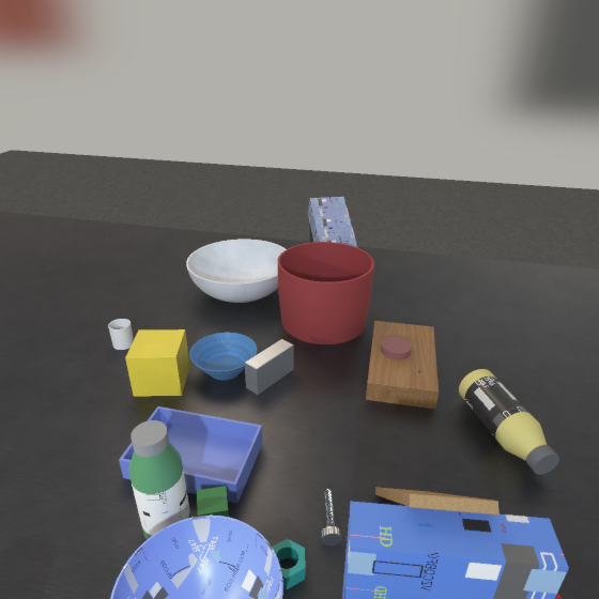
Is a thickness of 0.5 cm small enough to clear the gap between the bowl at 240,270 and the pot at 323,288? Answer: yep
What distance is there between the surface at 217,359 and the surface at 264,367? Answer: 9.7 cm
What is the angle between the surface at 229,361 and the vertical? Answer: 89°
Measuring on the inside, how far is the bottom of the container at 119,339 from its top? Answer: 3.3 cm
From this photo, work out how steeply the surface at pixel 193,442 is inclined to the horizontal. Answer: 0°
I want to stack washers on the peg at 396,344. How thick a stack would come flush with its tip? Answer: 1.1 cm
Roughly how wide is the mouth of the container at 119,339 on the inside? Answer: 2.9 cm
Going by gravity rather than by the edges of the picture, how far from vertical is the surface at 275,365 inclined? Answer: 1°
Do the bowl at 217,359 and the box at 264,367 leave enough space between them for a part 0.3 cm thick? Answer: yep
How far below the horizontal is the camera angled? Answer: 30°
